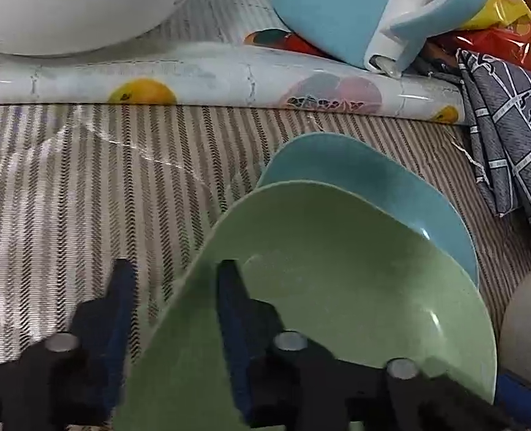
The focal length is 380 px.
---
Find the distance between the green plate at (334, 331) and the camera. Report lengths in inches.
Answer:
5.7 inches from the camera.
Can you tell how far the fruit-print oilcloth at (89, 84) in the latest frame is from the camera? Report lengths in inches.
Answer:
Roughly 6.9 inches.
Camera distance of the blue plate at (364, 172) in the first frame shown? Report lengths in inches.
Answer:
Close to 8.2 inches.
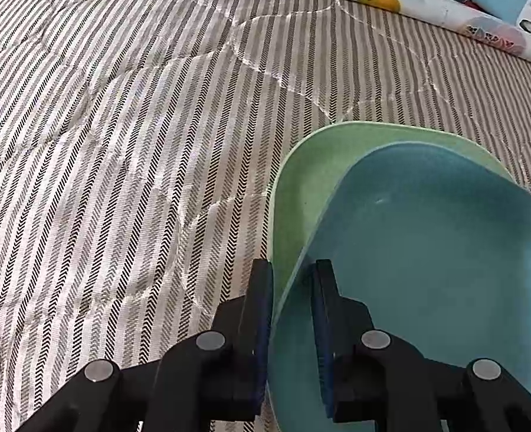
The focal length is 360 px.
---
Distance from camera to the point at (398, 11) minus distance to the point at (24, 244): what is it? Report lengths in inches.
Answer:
Roughly 4.2 inches.
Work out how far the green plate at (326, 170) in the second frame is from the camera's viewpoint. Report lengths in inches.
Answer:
Somewhere near 6.4 inches.
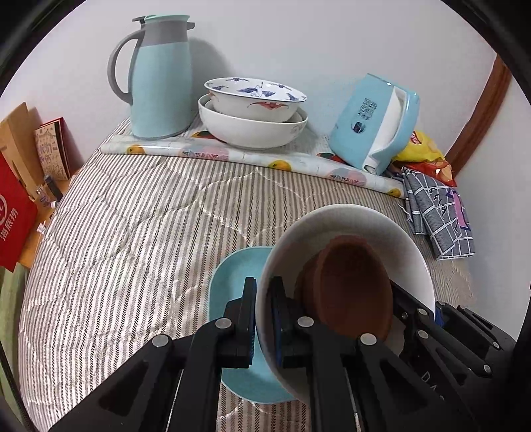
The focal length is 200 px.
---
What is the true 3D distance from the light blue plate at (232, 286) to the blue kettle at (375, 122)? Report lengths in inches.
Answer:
I get 14.0 inches.
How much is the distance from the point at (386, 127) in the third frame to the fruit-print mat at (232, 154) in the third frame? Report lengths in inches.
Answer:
That's roughly 10.8 inches.
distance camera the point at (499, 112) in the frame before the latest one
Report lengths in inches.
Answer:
About 9.5 inches.
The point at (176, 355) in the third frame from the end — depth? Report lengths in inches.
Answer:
Estimated at 4.3 inches.
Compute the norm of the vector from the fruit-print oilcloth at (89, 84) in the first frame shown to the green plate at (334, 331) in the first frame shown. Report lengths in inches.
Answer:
They're about 6.7 inches apart.
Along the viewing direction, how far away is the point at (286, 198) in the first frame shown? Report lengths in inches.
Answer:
Looks like 5.6 inches.
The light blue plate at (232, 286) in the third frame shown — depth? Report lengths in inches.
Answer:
Roughly 7.3 inches from the viewpoint.
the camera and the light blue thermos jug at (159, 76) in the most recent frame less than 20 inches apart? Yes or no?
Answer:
Yes
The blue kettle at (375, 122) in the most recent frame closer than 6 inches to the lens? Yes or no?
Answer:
No
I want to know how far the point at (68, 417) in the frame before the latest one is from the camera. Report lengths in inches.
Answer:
The camera is 2.3 inches from the point at (68, 417) in the frame before the latest one.
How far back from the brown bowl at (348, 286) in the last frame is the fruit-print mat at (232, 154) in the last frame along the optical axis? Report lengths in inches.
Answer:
by 7.1 inches
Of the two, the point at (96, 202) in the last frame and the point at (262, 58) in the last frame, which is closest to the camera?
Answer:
I'd say the point at (96, 202) in the last frame.
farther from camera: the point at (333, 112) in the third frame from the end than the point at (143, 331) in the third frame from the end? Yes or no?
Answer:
Yes
